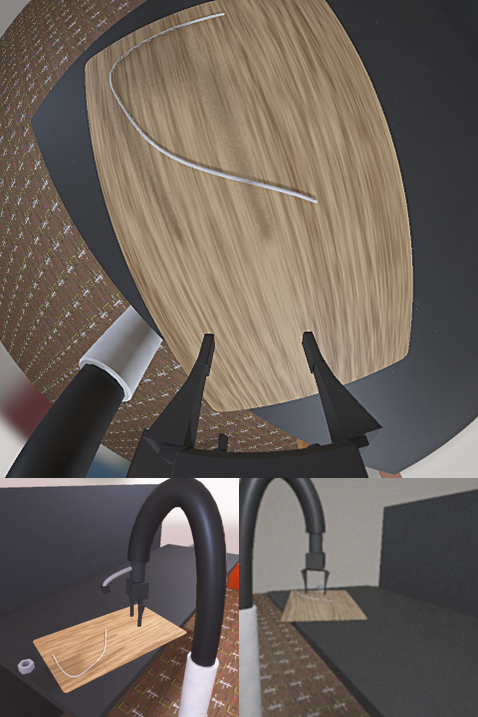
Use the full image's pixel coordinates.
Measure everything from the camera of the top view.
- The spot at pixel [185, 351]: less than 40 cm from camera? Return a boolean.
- true
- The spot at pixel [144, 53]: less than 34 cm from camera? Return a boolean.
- true
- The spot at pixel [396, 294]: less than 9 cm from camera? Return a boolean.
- false
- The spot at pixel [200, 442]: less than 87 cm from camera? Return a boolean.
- false
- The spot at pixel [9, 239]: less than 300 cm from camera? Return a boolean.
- true
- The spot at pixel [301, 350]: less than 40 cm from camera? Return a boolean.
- true
